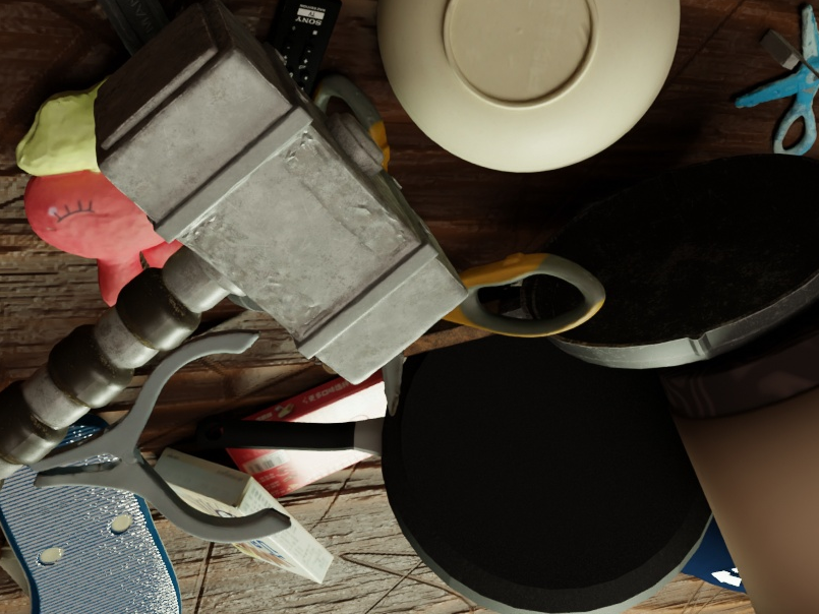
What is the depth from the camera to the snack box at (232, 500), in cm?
69.2
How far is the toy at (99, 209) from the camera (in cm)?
48.2
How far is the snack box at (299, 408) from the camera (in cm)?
70.0
